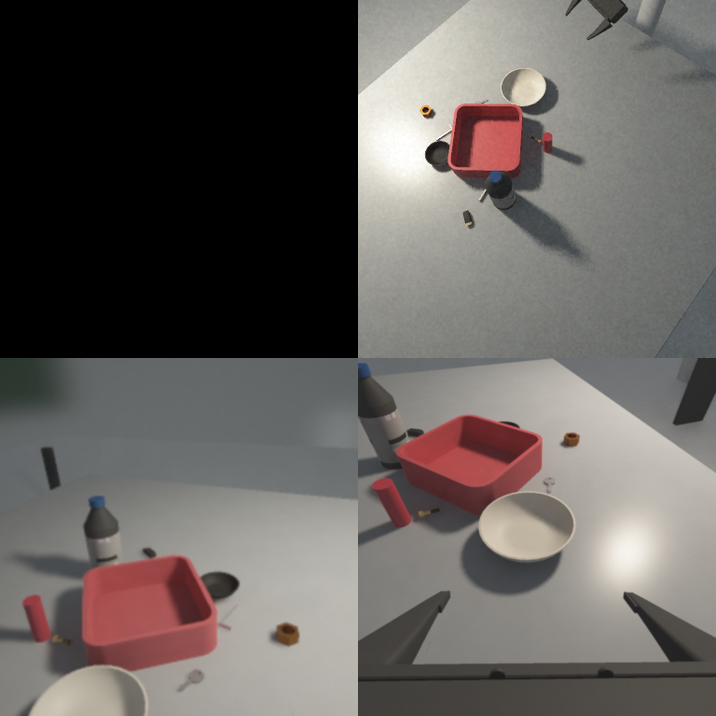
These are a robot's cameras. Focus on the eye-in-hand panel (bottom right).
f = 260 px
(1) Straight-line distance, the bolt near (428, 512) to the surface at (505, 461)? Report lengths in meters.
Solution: 0.201 meters.
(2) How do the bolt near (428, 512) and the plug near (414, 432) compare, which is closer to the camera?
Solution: The bolt.
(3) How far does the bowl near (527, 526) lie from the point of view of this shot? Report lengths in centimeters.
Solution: 41.3 centimeters.
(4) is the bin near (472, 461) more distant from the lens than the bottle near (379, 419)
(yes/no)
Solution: Yes.
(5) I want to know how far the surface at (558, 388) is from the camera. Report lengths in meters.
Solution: 0.840 meters.
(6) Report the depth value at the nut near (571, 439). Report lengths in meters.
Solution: 0.578 meters.
